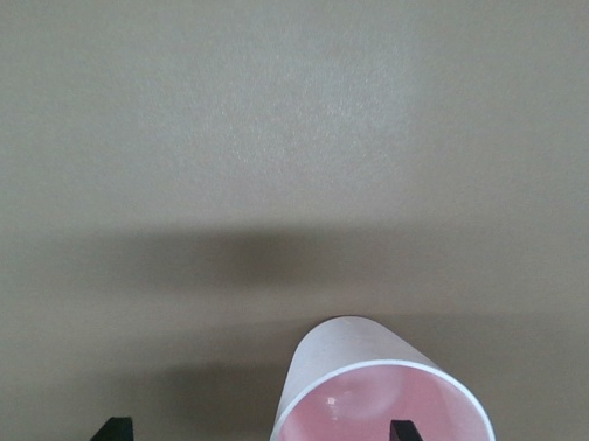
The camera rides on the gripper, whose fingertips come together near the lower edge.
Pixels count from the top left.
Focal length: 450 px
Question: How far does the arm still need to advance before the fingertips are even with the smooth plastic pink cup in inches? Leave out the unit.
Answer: 2.5

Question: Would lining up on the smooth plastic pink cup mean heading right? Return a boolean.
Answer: true

